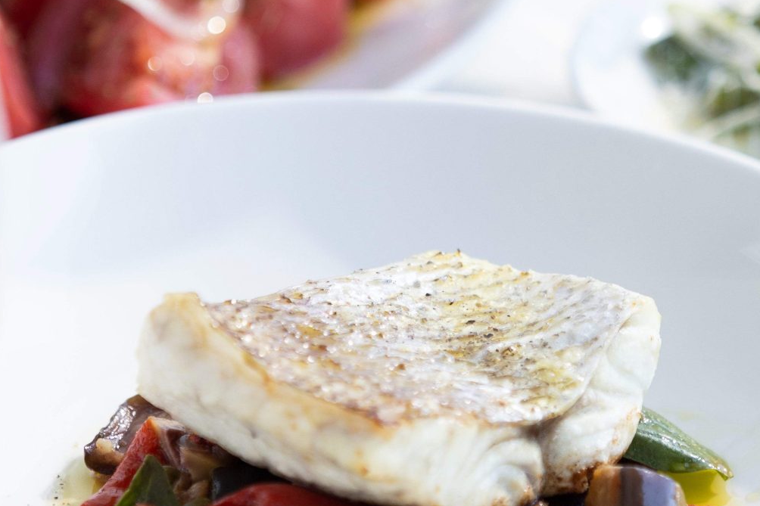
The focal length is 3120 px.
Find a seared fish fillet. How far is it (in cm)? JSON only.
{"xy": [414, 379], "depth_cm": 60.4}
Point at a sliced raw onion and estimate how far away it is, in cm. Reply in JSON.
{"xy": [151, 0], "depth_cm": 80.6}
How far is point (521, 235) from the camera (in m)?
0.71
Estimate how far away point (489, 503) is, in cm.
59.4
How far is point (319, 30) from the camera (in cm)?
85.8
